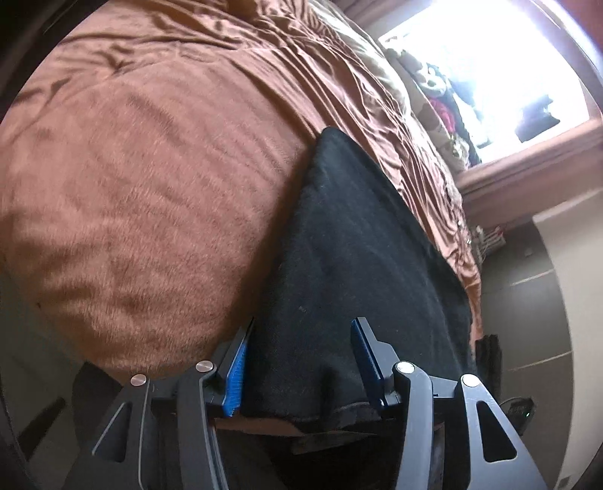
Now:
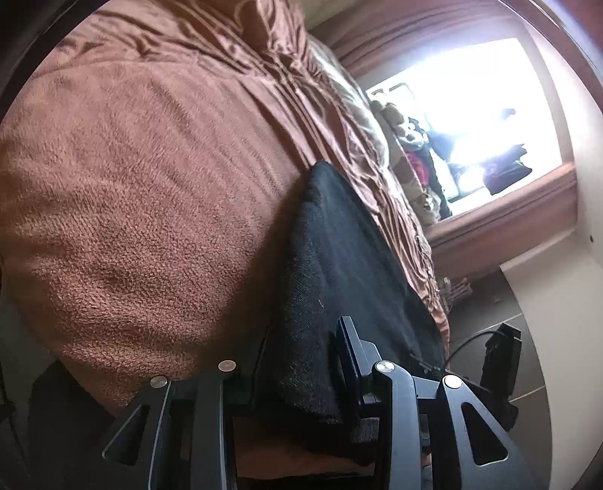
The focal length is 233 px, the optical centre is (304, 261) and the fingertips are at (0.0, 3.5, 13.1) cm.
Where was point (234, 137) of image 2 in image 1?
[229, 125]
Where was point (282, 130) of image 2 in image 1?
[281, 102]
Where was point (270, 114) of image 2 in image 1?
[267, 88]
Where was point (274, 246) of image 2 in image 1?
[275, 239]
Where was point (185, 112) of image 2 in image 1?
[171, 117]
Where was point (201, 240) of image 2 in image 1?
[202, 248]
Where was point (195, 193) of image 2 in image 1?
[191, 203]
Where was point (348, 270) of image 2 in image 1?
[359, 246]
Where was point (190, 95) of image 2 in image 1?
[174, 96]
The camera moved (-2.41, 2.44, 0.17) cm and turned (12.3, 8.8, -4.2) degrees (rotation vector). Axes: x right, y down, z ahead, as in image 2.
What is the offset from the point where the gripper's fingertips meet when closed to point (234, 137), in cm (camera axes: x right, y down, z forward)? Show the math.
In image 1: (229, 125)
Lens distortion: too large to triangulate
Depth ≈ 17.8 cm
Right of the camera ≈ -6.1 cm
Down from the camera ≈ -10.9 cm
From the fingertips = (right, down, depth) − fingertips = (-6.1, -10.9, 17.8) − (0.0, 3.5, 13.1) = (-6.1, -14.4, 4.7) cm
Between the fingers? no
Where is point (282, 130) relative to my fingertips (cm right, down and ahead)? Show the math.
In image 1: (281, 102)
Lens distortion: too large to triangulate
Depth ≈ 25.2 cm
Right of the camera ≈ -2.7 cm
Down from the camera ≈ -16.0 cm
From the fingertips = (right, down, depth) − fingertips = (-2.7, -16.0, 25.2) − (0.0, 3.5, 13.1) = (-2.7, -19.5, 12.1) cm
Between the fingers? no
